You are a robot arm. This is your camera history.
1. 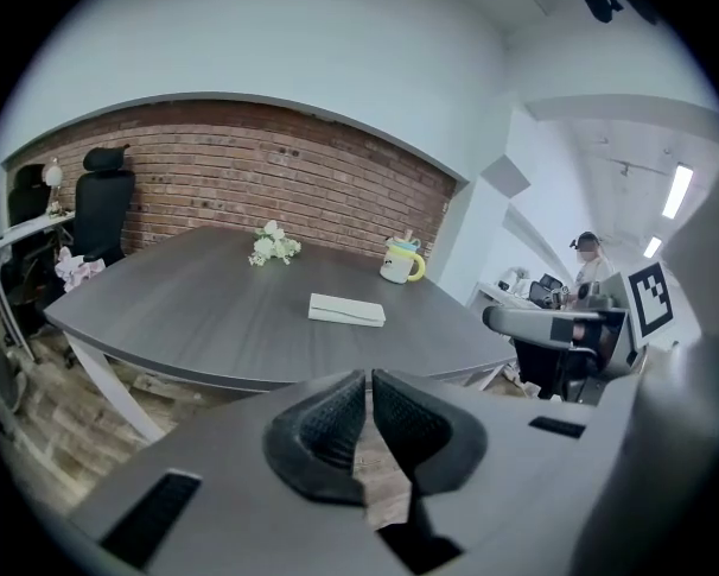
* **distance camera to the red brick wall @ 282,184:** 33 inches
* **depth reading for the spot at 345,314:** 14 inches
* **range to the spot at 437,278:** 46 inches
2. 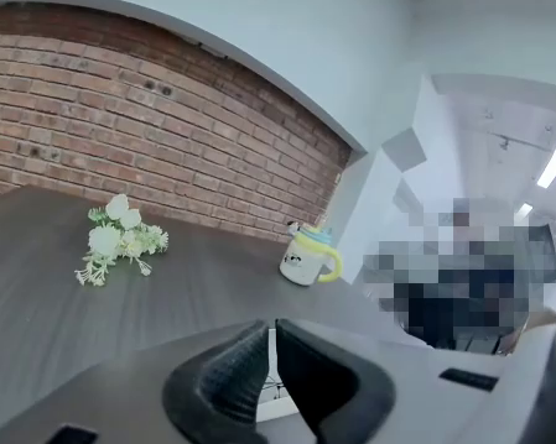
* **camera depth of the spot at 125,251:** 11 inches
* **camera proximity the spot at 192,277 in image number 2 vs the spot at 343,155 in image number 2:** the spot at 192,277 in image number 2
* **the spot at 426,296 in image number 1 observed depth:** 26 inches
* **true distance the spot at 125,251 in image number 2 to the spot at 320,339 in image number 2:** 15 inches
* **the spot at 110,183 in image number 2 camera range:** 22 inches
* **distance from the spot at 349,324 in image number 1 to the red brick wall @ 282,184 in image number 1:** 34 inches
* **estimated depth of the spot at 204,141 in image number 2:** 28 inches
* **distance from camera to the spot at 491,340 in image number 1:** 18 inches
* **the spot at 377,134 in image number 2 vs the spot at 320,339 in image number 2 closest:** the spot at 320,339 in image number 2
